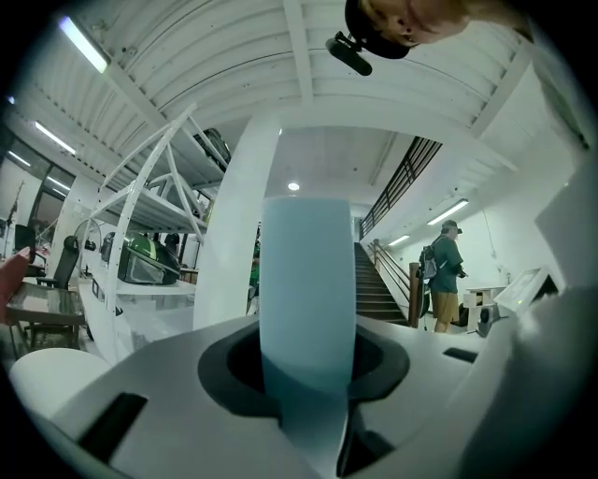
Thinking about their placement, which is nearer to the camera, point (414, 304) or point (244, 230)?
point (244, 230)

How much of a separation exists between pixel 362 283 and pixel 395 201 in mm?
2321

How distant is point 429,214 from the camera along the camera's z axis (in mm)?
2857

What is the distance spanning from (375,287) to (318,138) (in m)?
5.44

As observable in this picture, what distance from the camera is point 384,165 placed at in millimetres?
5384

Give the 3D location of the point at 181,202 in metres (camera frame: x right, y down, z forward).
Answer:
(-0.671, -0.215, 0.638)

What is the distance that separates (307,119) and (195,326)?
190.6 centimetres

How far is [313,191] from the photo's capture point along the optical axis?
23.779 ft

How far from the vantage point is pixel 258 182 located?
0.96 meters

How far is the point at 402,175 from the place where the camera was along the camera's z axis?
2.93 meters

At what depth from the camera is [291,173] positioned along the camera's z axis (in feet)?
20.94

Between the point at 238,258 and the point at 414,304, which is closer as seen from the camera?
the point at 238,258

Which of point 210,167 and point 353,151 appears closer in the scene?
point 210,167

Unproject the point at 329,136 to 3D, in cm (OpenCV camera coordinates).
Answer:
(104.9, -394.5, 454.6)

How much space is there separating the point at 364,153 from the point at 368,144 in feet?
1.57

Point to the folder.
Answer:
(307, 282)

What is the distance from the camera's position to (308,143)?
4896mm

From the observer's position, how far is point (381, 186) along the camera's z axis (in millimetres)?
6535
